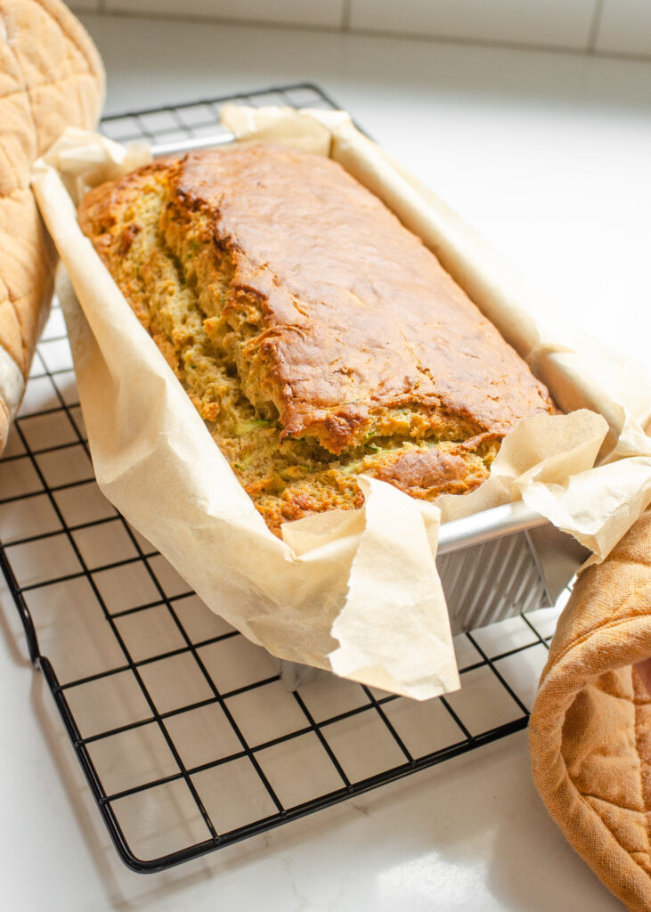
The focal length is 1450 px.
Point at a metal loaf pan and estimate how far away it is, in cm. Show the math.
Location: (484, 541)
Edges: (179, 144), (534, 609)
Size in the image = sqrt((534 - 179)^2 + (609 - 144)^2) = 585 px
Actual size ≈ 20.6 cm
Distance = focal length * actual size / size in the image = 1450 * 20.6 / 585 = 51.1 cm
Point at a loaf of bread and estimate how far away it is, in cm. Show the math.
Location: (309, 328)
Edges: (112, 182), (488, 469)
Size in the image = sqrt((488 - 112)^2 + (469 - 182)^2) = 473 px
Actual size ≈ 17.9 cm
Distance = focal length * actual size / size in the image = 1450 * 17.9 / 473 = 54.9 cm
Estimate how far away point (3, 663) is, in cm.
53.7
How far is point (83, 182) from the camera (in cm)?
64.0
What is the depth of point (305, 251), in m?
0.567
